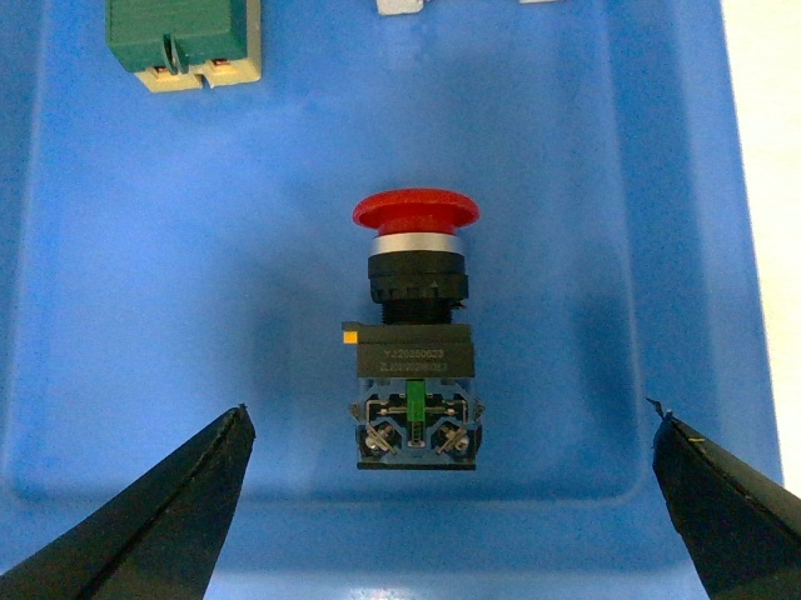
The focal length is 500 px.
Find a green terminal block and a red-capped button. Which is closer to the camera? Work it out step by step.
Green terminal block: at (177, 44), depth ~ 15.5 cm
Red-capped button: at (418, 209), depth ~ 13.3 cm
Comparison: 13.3 < 15.5
Closer: red-capped button
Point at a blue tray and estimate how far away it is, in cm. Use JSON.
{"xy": [184, 250], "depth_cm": 17.5}
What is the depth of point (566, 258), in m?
0.169
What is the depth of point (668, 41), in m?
0.151
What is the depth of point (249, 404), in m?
0.165
